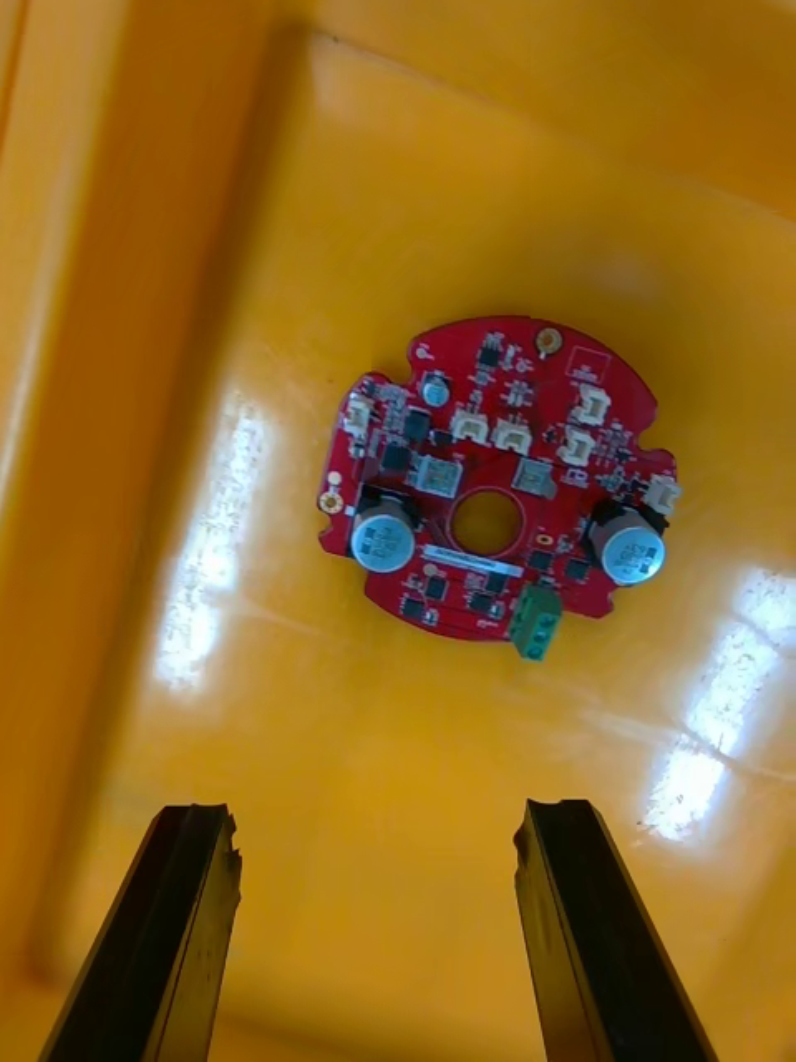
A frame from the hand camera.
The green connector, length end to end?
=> 20 mm
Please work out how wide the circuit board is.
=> 88 mm
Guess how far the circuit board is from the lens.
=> 165 mm
